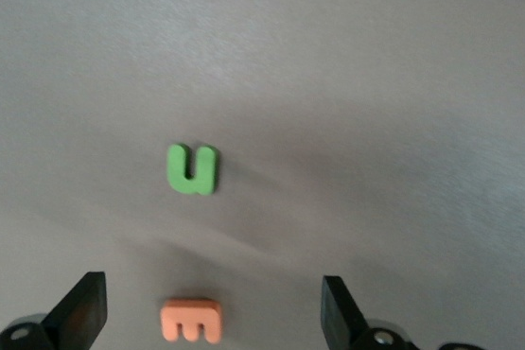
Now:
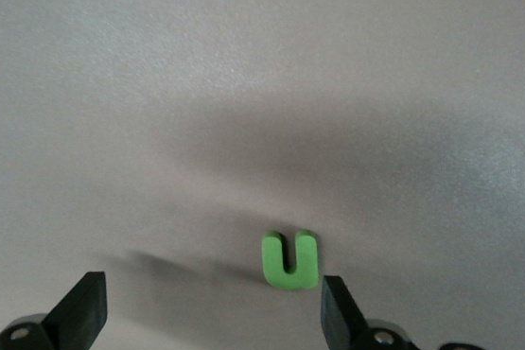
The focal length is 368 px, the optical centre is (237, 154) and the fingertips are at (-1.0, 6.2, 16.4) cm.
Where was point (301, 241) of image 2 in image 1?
[202, 153]
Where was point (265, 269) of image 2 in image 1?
[168, 173]
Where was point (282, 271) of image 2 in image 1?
[183, 177]
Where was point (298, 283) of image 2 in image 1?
[195, 189]
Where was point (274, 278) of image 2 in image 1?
[176, 182]
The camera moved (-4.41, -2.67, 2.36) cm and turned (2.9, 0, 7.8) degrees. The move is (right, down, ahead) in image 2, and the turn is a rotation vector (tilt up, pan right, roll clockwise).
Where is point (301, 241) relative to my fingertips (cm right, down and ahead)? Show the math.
Same point in image 1: (202, 153)
Lens distortion: small
Without the rotation = (202, 153) rotated by (-2.9, 0, -7.8) degrees = (203, 176)
Parallax in x = 203 - 301 = -98 px
Pixels from centre = 203 - 237 = -34 px
Depth = (focal length * move right - pixels from centre * move ahead) / parallax = (368 * (-4.41) - (-34) * 2.36) / (-98) = (-1622.88 - (-80.24)) / (-98) = -1542.64 / (-98) = 15.7 cm
Right of the camera = (x - centre x) * depth / focal length = (301 - 237) * 15.7 / 368 = 2.7 cm
Down from the camera = (y - centre y) * depth / focal length = (241 - 154) * 15.7 / 368 = 3.7 cm
From the fingertips = (right, down, depth) - fingertips = (2.7, 3.7, 15.7) - (-1.0, 6.2, 16.4) = (3.7, -2.5, -0.7) cm
Between the fingers? no
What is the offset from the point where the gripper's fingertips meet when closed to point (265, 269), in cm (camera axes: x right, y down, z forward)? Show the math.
Same point in image 1: (168, 173)
Lens distortion: small
Without the rotation = (168, 173) rotated by (-2.9, 0, -7.8) degrees = (172, 201)
Parallax in x = 172 - 265 = -93 px
Pixels from centre = 172 - 237 = -65 px
Depth = (focal length * move right - pixels from centre * move ahead) / parallax = (368 * (-4.41) - (-65) * 2.36) / (-93) = (-1622.88 - (-153.4)) / (-93) = -1469.48 / (-93) = 15.8 cm
Right of the camera = (x - centre x) * depth / focal length = (265 - 237) * 15.8 / 368 = 1.2 cm
Down from the camera = (y - centre y) * depth / focal length = (269 - 154) * 15.8 / 368 = 4.9 cm
From the fingertips = (right, down, depth) - fingertips = (1.2, 4.9, 15.8) - (-1.0, 6.2, 16.4) = (2.2, -1.3, -0.6) cm
Between the fingers? maybe
